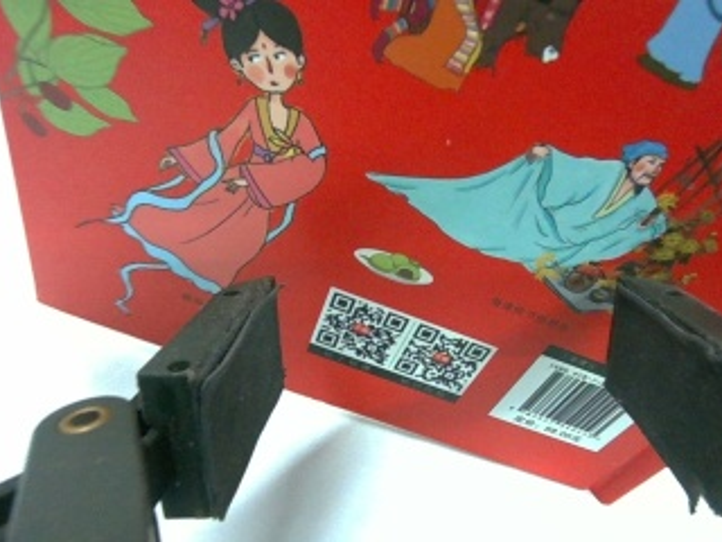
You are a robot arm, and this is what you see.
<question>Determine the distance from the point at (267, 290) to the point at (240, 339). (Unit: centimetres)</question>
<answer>1.6</answer>
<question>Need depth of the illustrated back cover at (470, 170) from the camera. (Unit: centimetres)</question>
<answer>9.6</answer>
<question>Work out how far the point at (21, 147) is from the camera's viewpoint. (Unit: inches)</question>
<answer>3.9</answer>
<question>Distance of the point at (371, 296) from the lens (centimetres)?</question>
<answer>11.9</answer>
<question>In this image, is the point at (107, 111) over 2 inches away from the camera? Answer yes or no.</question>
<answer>Yes.</answer>
